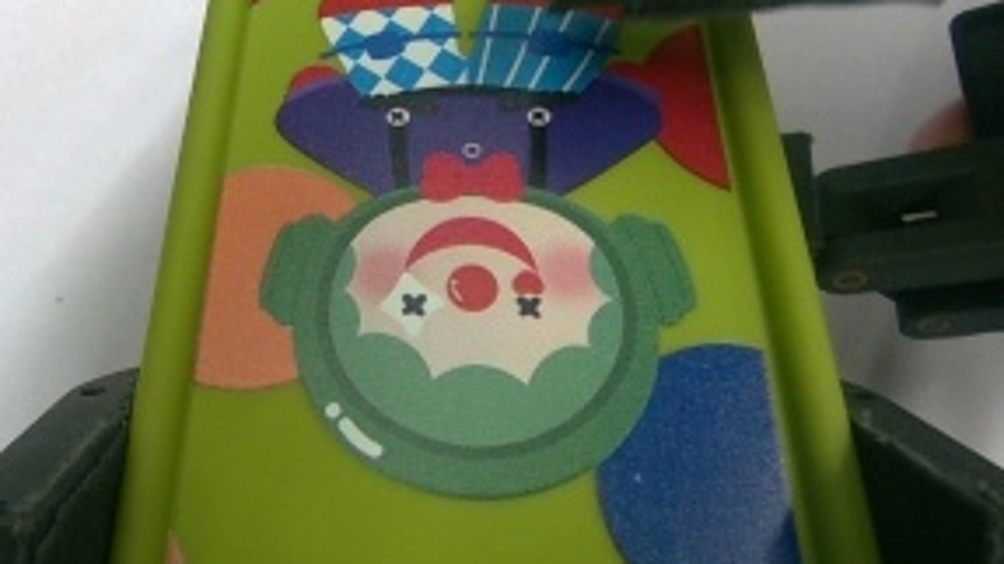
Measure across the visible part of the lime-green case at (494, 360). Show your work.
Actual size ≈ 6.8 cm
Opposite edges: (145, 360), (830, 360)
Apparent size = 830 − 145 = 685 px
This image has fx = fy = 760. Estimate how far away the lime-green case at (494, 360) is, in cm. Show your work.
Depth = focal length × actual size ÷ apparent size = 760 × 6.8 ÷ 685 = 7.5 cm
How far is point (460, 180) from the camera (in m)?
0.08
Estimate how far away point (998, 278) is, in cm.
12.0
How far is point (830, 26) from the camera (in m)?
0.21
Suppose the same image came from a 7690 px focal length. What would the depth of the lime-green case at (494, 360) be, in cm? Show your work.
Depth = focal length × actual size ÷ apparent size = 7690 × 6.8 ÷ 685 = 76.3 cm
